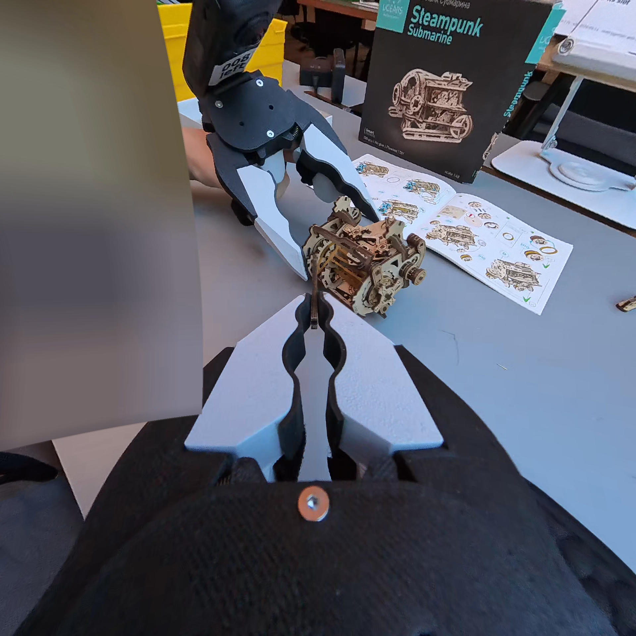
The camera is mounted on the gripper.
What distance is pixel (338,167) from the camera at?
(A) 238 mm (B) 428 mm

(A)

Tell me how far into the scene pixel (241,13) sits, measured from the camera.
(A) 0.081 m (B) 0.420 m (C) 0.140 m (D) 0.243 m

(C)

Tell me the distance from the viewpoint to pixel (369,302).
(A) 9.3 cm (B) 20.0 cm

(B)

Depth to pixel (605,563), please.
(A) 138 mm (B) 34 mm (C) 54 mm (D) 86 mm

(A)

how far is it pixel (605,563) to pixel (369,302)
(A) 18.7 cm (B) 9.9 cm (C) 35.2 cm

(A)

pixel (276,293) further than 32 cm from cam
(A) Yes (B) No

(B)

